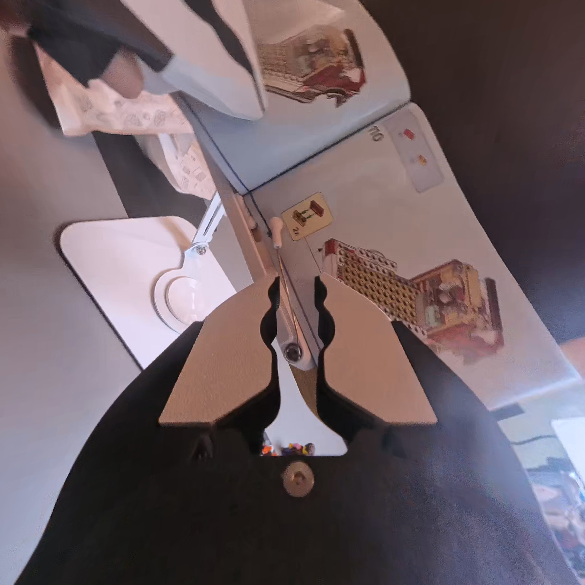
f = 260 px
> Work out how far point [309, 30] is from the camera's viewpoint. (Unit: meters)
The depth is 0.157m.
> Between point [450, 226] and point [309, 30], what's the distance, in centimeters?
Roughly 14.3cm in a straight line.
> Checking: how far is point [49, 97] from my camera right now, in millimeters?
That's 293mm.
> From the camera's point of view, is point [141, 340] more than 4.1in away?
Yes.
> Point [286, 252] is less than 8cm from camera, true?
No.
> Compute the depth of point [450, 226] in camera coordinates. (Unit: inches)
Close to 6.2in.
